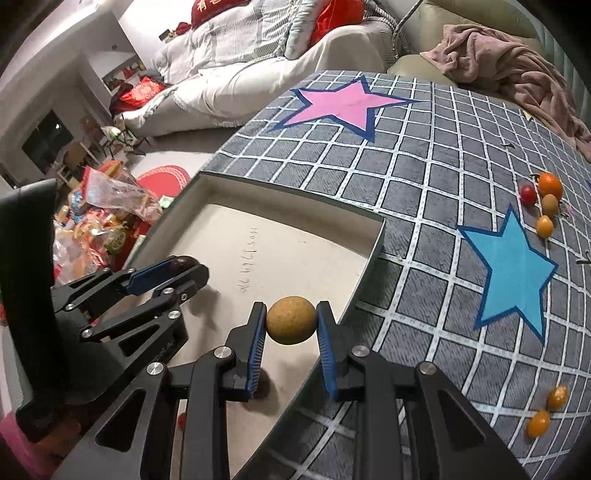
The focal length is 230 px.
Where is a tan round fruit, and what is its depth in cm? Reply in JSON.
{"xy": [291, 320], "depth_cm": 10.3}
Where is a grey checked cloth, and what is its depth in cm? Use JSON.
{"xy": [425, 166], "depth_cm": 19.5}
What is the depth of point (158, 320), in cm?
10.2
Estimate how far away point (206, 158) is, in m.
1.40
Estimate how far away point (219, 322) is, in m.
0.17
